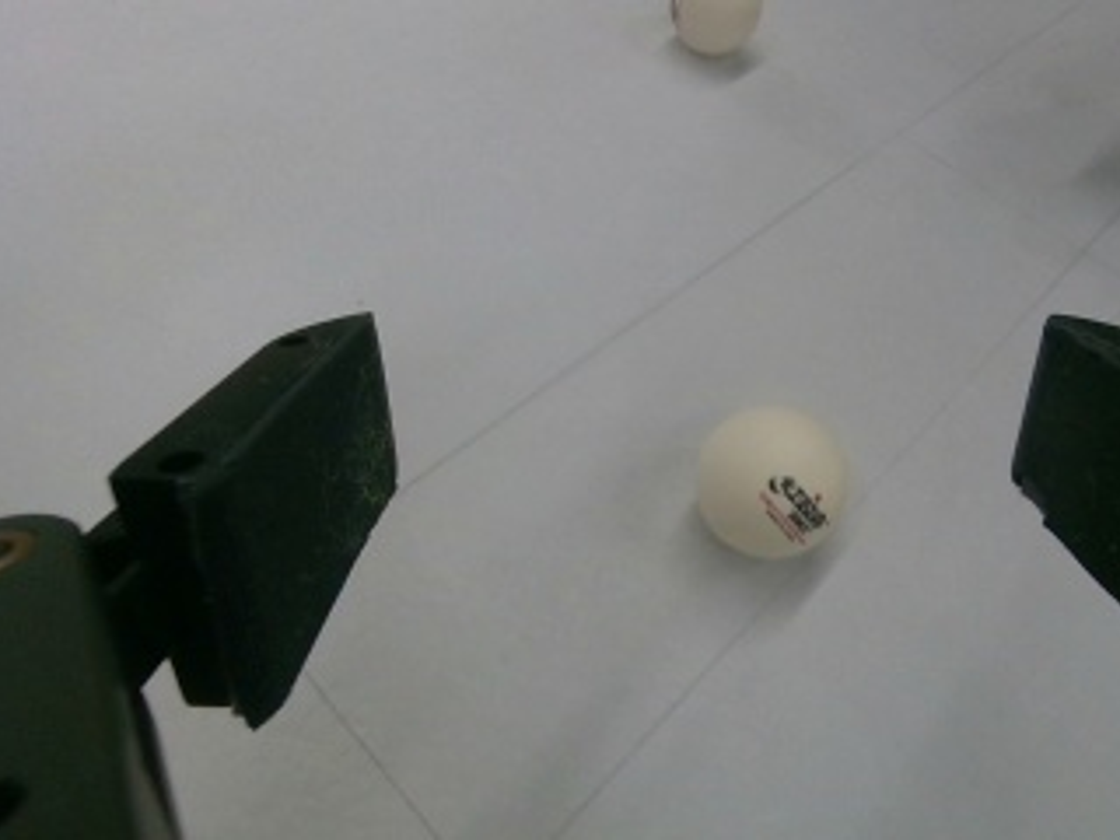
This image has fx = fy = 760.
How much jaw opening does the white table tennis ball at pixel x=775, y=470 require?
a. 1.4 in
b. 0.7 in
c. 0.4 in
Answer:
a.
